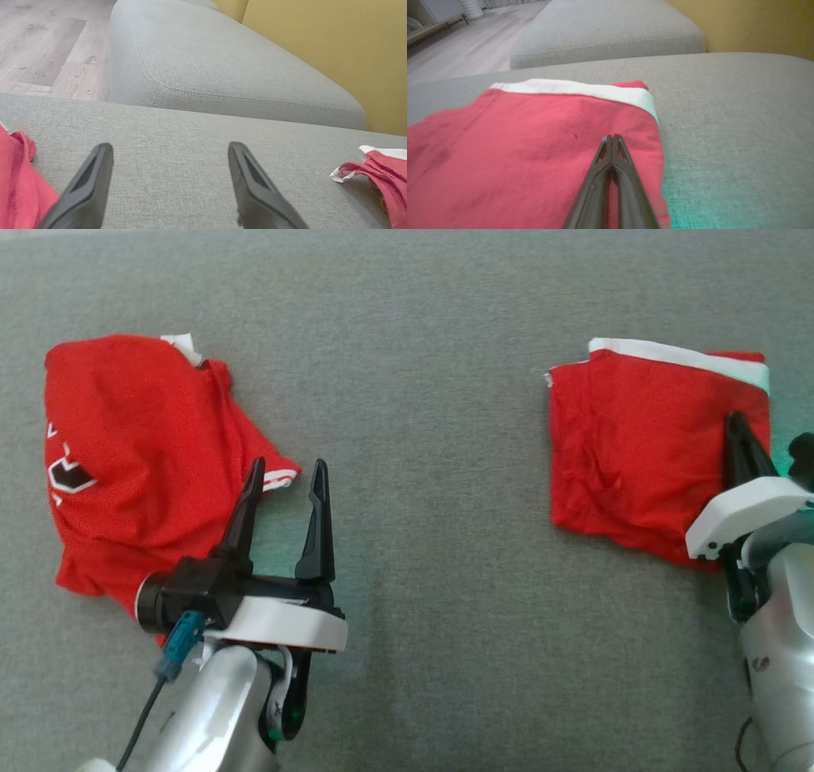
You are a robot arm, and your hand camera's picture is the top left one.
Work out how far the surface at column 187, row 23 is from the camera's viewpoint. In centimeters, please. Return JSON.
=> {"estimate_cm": 90.3}
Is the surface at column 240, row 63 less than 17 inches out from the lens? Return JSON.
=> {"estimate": false}
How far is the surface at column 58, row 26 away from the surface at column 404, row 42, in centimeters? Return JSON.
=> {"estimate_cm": 181.0}
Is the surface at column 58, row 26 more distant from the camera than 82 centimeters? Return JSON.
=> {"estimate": true}
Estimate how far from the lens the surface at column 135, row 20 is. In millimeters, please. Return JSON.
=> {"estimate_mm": 897}
